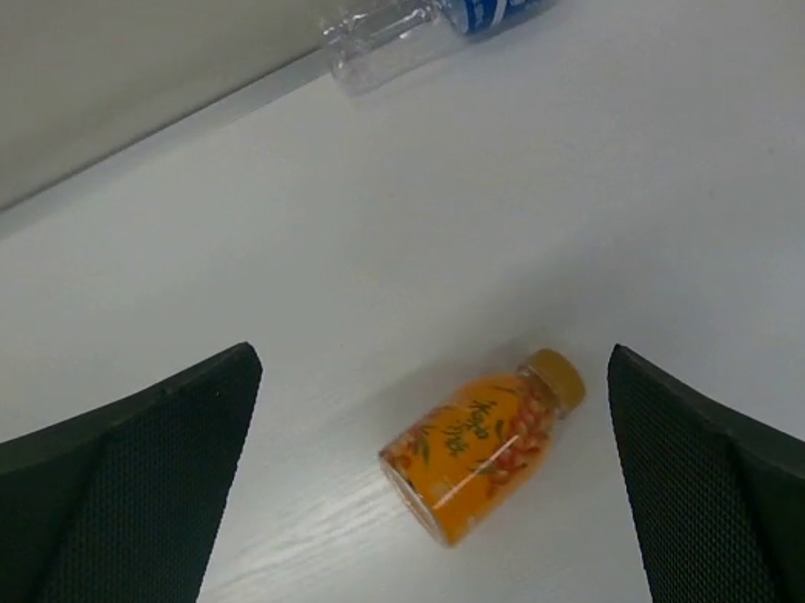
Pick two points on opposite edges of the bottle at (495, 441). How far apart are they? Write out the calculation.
Physical span ≈ 5.9 cm
Opposite edges: (455, 392), (526, 480)
Apparent span = √((526 - 455)² + (480 - 392)²) = 113 px
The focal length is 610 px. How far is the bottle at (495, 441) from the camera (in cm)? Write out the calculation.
Distance = focal length · physical span / apparent span = 610 · 5.9 / 113 = 31.8 cm
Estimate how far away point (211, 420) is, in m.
0.121
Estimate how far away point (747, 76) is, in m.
0.421
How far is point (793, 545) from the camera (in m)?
0.066
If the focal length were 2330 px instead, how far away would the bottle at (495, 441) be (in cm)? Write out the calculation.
Distance = focal length · physical span / apparent span = 2330 · 5.9 / 113 = 121.7 cm
